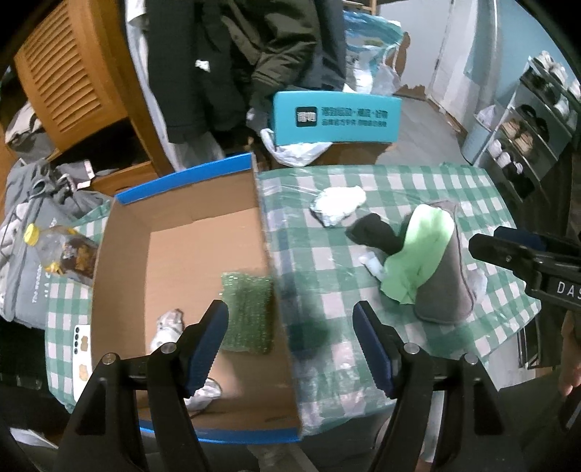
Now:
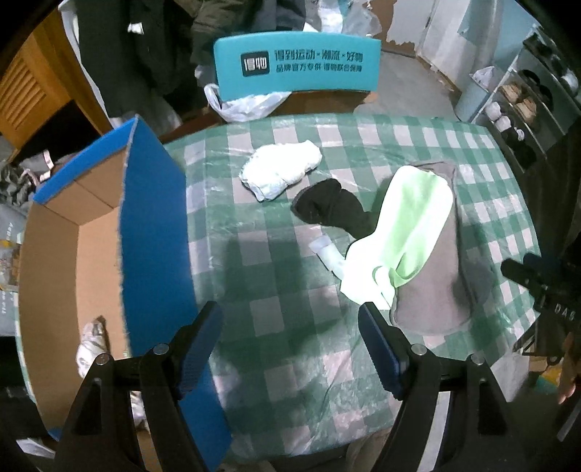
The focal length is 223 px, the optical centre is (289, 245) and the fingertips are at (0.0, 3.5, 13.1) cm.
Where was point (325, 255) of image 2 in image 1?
[370, 265]
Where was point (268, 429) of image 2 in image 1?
[333, 394]
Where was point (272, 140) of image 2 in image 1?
[329, 183]
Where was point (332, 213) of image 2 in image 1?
[376, 237]
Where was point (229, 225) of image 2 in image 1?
[305, 241]
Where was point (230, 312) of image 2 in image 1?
[308, 302]
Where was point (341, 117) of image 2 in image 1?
[376, 168]
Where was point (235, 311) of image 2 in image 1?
[311, 301]
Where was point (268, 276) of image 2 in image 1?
[333, 278]
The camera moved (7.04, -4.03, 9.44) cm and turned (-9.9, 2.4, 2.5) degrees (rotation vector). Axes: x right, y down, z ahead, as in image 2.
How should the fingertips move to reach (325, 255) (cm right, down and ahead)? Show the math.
Same point in image 1: (370, 265)
Lens distortion: too large to triangulate
Depth ≈ 22.1 cm
Right of the camera = (x − centre x) × depth / focal length = (325 − 289) × 22.1 / 223 = 3.6 cm
Down from the camera = (y − centre y) × depth / focal length = (255 − 245) × 22.1 / 223 = 1.0 cm
Offset = (right, down, depth) − fingertips = (3.6, 1.0, 22.1) − (0.0, 3.5, 13.1) = (3.6, -2.5, 9.0) cm
Between the fingers? no
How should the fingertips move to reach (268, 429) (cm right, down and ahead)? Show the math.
Same point in image 1: (333, 394)
Lens distortion: too large to triangulate
Depth ≈ 16.3 cm
Right of the camera ≈ -2.0 cm
Down from the camera ≈ 18.2 cm
Offset = (right, down, depth) − fingertips = (-2.0, 18.2, 16.3) − (0.0, 3.5, 13.1) = (-2.0, 14.7, 3.2) cm
Between the fingers? no
